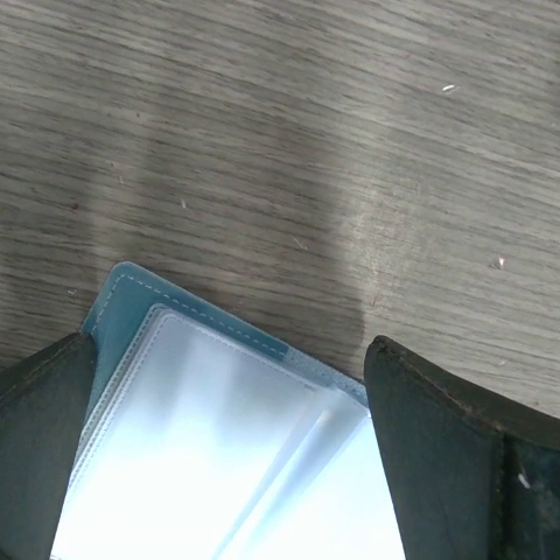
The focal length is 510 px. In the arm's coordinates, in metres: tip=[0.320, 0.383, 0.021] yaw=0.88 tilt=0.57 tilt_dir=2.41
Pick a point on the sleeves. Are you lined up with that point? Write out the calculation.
Sleeves: pixel (229, 350)
Where the gripper would land: (226, 339)
Offset right in the picture ~ 0.001 m
Offset up in the picture ~ -0.004 m
Picture right, in the arm's axes = (cos(yaw), sin(yaw)) = (cos(0.88), sin(0.88)) = (0.637, 0.771)
Picture up, in the arm's axes = (-sin(yaw), cos(yaw)) = (-0.771, 0.637)
Move = offset right * picture right + offset up * picture up = 0.001 * (0.637, 0.771) + (-0.004) * (-0.771, 0.637) = (0.004, -0.002) m
Goal = tip + move = (0.320, 0.383) + (0.004, -0.002) = (0.324, 0.381) m
Length of the move = sqrt(0.004**2 + (-0.002)**2) = 0.004 m
Lined up (within 0.02 m)? 0.004 < 0.02, so yes
